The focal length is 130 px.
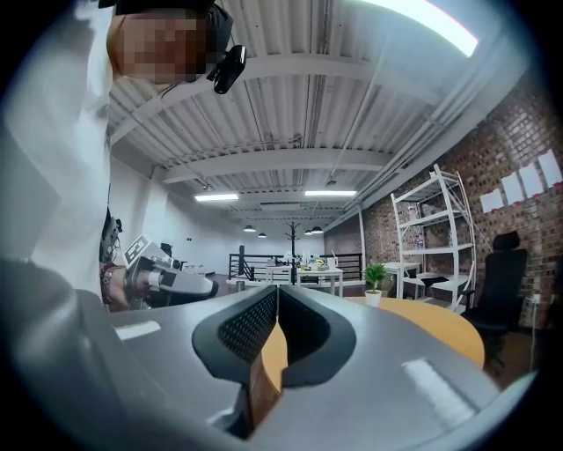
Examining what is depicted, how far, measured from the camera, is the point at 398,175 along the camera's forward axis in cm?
238.6

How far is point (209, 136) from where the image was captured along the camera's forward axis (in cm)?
210.1

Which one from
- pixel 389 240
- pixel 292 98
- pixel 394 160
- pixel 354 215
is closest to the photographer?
pixel 292 98

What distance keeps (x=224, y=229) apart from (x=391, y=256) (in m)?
6.015

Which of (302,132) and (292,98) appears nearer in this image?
(292,98)

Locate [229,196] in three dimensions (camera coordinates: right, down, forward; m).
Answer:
(-1.291, -0.602, 3.301)

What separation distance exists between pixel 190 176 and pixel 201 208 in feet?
7.914

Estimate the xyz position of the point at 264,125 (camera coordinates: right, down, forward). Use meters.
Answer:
(-0.247, -1.589, 1.958)

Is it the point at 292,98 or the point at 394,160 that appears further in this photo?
the point at 394,160

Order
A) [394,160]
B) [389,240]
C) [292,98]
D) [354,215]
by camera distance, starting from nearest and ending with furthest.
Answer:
1. [292,98]
2. [394,160]
3. [389,240]
4. [354,215]

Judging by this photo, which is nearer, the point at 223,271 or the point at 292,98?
the point at 292,98

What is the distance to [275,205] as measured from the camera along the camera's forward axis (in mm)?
4855

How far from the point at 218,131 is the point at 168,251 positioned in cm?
301.4

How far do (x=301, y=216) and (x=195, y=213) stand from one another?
4.011 m

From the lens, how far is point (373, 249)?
349.9 cm

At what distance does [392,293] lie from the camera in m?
1.938

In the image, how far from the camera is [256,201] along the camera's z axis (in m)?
4.549

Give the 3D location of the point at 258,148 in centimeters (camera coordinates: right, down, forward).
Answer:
(-42.3, -145.6, 249.9)

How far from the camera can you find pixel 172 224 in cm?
341.9

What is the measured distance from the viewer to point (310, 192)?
308.5 cm

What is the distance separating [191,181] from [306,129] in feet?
12.101

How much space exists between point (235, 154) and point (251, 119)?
0.954 metres

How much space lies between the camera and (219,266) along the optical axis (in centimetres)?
553.2
